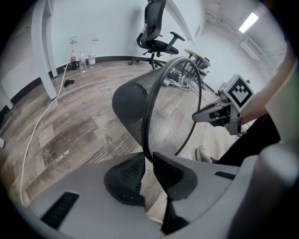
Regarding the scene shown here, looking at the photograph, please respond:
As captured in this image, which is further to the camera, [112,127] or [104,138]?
[112,127]

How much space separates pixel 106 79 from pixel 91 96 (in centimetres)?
25.6

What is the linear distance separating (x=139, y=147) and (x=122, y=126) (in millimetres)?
129

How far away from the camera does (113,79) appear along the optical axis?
55.0cm

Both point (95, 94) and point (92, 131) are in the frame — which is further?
point (95, 94)

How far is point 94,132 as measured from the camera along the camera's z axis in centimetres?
26.5

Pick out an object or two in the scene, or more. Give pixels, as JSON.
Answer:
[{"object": "mesh wall", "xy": [136, 105]}, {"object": "office chair", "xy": [156, 33]}]

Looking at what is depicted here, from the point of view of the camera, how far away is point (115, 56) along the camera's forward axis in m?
0.84

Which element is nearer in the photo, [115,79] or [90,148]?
[90,148]

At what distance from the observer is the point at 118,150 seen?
0.861ft

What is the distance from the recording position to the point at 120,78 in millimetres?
589

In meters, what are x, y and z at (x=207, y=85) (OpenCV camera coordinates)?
(3.049, -1.734, 2.856)

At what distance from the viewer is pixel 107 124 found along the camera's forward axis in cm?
30.7

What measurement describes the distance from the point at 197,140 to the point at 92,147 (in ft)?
1.98

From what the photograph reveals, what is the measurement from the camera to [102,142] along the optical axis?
0.26m

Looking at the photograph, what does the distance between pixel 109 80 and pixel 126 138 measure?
533mm

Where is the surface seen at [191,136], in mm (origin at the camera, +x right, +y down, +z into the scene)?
(299, 120, 439)

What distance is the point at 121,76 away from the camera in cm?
62.1
